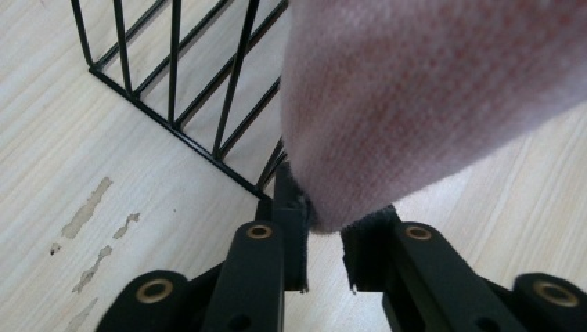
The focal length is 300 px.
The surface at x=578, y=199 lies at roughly 196 millimetres from the camera.
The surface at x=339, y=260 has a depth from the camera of 178 millimetres.
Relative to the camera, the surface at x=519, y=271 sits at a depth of 184 millimetres.
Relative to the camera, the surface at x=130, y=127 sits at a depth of 182 millimetres.
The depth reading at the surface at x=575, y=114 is 208 millimetres.
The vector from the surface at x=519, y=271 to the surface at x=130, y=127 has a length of 256 millimetres.
